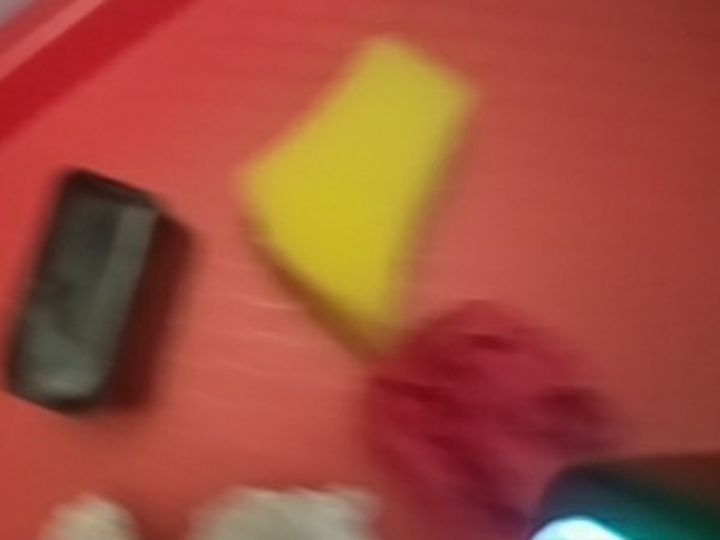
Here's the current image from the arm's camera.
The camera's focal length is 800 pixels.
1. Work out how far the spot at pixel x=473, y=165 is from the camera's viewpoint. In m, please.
0.203 m
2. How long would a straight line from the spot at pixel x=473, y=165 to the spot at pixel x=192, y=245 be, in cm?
7.2 cm
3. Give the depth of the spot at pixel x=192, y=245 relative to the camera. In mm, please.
192 mm
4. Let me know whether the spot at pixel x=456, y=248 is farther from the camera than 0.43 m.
No
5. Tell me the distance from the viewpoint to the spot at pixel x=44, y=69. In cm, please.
19.5 cm
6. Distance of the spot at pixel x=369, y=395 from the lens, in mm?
192 mm
